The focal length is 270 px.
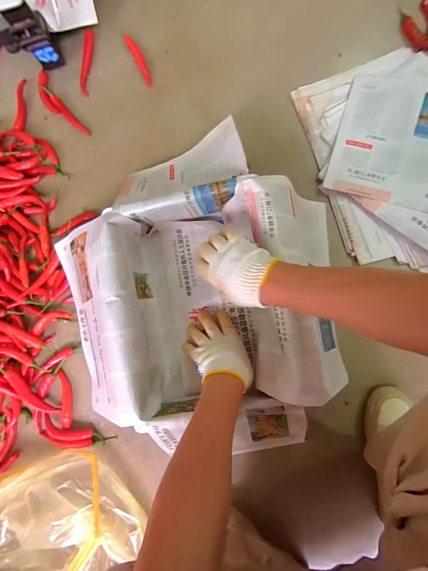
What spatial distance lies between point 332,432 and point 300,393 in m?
0.229

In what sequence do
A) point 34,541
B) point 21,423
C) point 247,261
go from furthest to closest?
point 21,423 > point 34,541 > point 247,261

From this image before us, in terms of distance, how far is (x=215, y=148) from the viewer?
563 mm

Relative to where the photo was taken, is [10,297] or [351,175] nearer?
[351,175]

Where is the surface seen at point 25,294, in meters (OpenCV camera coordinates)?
(-0.426, 0.021, 0.618)

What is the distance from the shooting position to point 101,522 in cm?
51.4

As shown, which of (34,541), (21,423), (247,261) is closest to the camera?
(247,261)

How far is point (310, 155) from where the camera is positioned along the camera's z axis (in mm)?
608

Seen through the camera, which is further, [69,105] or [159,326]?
[69,105]

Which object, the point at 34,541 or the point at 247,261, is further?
the point at 34,541

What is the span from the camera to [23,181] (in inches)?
25.94

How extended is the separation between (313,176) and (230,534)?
73.5 cm

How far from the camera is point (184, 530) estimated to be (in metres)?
0.257

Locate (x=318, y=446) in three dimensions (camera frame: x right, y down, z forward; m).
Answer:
(0.221, 0.341, 0.577)

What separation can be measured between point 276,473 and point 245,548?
0.141m

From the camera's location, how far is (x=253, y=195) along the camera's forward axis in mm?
468

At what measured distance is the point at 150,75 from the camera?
0.664 metres

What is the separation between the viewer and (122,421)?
0.471 m

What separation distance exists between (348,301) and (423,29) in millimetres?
696

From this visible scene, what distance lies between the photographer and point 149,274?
1.967 feet

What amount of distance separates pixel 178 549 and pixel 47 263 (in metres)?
0.611

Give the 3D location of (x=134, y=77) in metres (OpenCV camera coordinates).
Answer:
(-0.194, -0.509, 0.669)

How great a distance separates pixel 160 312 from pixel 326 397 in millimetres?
355
